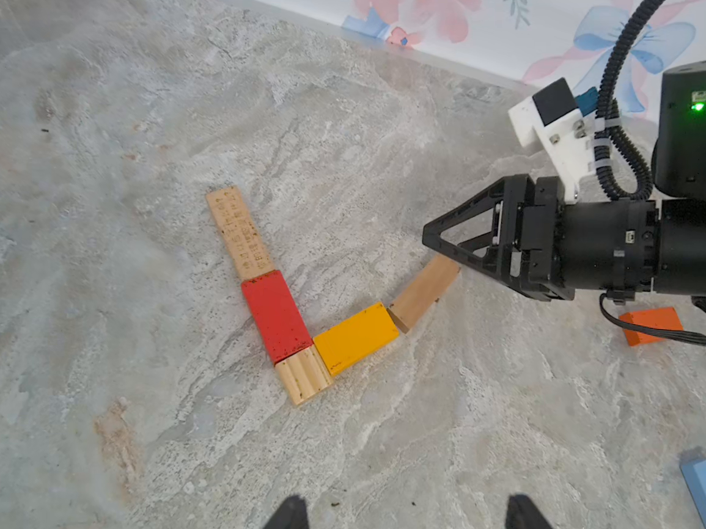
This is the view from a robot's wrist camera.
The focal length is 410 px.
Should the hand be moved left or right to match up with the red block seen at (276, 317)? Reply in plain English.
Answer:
To bring the tool in line with the red block seen at (276, 317), nudge it left.
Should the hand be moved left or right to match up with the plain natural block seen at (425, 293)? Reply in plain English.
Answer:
To bring the tool in line with the plain natural block seen at (425, 293), nudge it right.
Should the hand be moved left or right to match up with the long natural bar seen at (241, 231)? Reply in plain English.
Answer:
To bring the tool in line with the long natural bar seen at (241, 231), nudge it left.
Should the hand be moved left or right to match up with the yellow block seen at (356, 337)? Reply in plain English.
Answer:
To bring the tool in line with the yellow block seen at (356, 337), nudge it left.
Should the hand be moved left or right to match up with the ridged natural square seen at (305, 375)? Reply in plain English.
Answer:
To bring the tool in line with the ridged natural square seen at (305, 375), nudge it left.
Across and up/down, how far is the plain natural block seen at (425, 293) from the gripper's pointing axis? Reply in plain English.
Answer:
To line the gripper up with the plain natural block seen at (425, 293) in its own frame, it should move 0.012 meters right and 0.075 meters down.
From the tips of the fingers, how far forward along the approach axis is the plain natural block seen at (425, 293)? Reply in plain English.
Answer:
Depth-wise, along the approach, the plain natural block seen at (425, 293) lies in front of the fingers by 0.234 meters.
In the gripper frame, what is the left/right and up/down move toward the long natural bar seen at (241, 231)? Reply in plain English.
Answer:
In the gripper's own frame, pointing the fingers straight at the long natural bar seen at (241, 231) calls for a shift of 0.127 meters left and 0.022 meters down.
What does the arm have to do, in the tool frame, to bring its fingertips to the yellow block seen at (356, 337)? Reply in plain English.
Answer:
The fingertips will meet the yellow block seen at (356, 337) after a gripper-frame move of 0.040 meters left, 0.086 meters down and 0.191 meters forward.
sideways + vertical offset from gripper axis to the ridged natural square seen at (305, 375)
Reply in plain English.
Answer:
To center the ridged natural square seen at (305, 375) on the tool axis, the gripper moves 0.072 meters left and 0.095 meters down.
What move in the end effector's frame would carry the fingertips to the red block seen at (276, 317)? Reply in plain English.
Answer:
Using the gripper's own axes, the move from the fingertips to the red block seen at (276, 317) is 0.094 meters left, 0.067 meters down and 0.186 meters forward.
